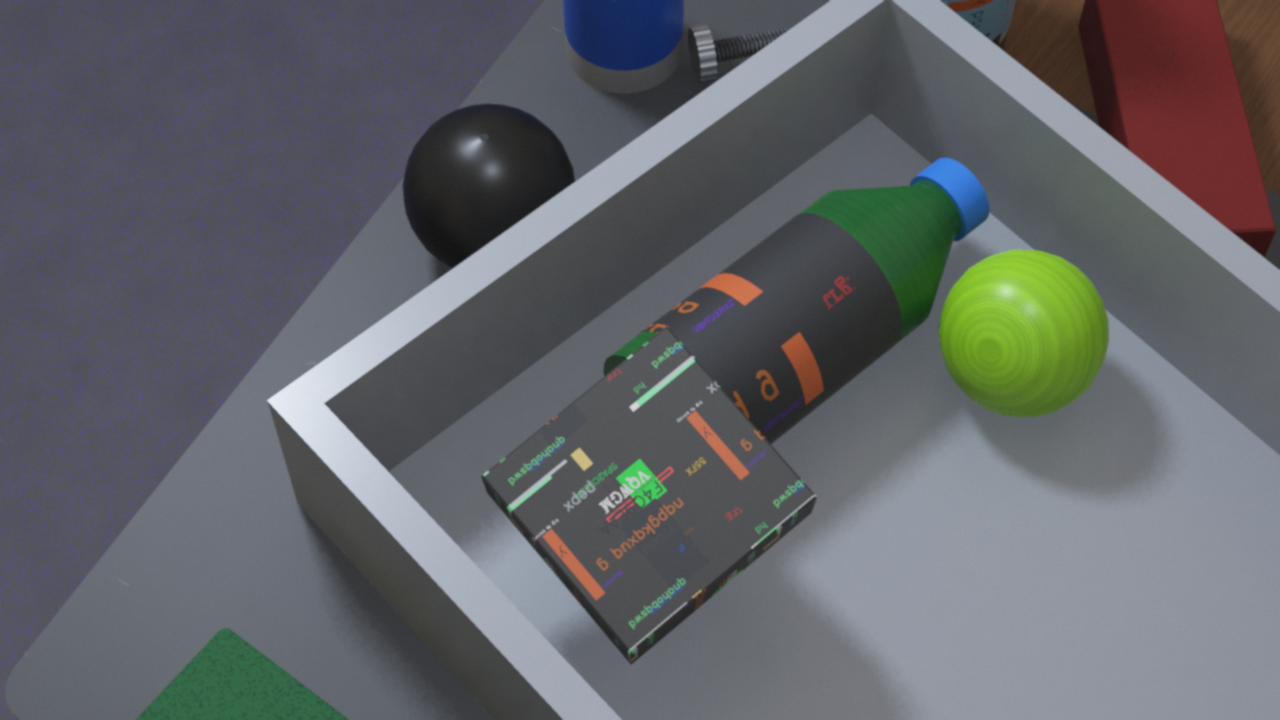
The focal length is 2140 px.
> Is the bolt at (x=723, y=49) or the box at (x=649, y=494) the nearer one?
the box
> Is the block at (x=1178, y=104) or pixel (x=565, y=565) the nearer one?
pixel (x=565, y=565)
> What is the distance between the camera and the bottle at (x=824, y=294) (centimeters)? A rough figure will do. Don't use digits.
seventy-seven centimetres
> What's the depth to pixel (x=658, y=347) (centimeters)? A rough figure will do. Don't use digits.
seventy-two centimetres
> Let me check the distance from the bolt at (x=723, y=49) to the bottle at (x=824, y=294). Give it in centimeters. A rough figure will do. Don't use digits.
sixteen centimetres
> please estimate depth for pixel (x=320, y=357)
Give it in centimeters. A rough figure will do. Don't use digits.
eighty-three centimetres
